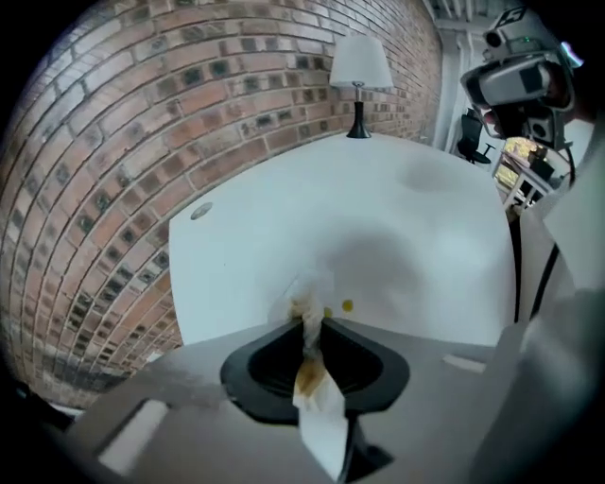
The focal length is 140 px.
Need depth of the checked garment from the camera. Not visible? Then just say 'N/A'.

N/A

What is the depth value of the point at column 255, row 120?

approx. 0.310 m

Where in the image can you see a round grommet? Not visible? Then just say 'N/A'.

column 200, row 213

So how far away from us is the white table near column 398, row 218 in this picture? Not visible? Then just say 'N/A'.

approx. 0.172 m

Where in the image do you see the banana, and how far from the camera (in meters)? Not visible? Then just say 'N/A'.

N/A

